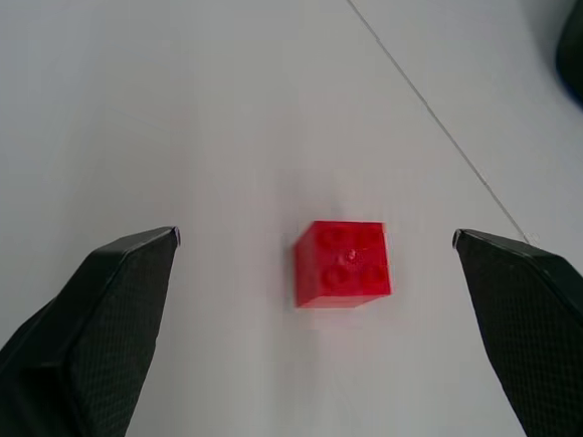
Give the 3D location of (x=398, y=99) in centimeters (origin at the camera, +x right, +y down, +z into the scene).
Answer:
(6.8, -7.5, 25.0)

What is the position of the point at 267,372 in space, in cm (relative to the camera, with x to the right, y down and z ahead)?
(-1.0, 6.5, 16.8)

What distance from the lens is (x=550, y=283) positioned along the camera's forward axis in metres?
0.066

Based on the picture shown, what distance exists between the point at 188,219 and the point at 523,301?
0.146 m

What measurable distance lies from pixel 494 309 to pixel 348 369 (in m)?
0.106

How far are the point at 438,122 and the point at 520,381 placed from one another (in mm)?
207

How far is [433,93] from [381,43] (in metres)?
0.050

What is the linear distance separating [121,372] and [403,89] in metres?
0.239

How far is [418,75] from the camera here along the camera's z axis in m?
0.264

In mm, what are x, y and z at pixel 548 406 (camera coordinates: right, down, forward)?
(43, 31, 66)

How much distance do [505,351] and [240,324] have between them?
0.382ft

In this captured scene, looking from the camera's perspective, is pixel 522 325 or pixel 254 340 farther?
pixel 254 340

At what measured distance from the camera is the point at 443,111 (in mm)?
256

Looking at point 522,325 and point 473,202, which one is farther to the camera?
point 473,202

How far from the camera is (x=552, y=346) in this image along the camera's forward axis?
6.5 cm

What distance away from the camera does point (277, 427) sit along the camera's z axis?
0.523 ft

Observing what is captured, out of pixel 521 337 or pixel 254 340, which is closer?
pixel 521 337

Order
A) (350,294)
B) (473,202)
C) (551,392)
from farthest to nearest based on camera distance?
1. (473,202)
2. (350,294)
3. (551,392)

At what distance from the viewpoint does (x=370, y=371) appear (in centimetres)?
17.6

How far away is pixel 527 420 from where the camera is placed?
0.071 meters

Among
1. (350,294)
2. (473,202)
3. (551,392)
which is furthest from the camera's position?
(473,202)

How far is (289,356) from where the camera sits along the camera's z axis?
17.3 centimetres

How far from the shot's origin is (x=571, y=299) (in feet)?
0.205
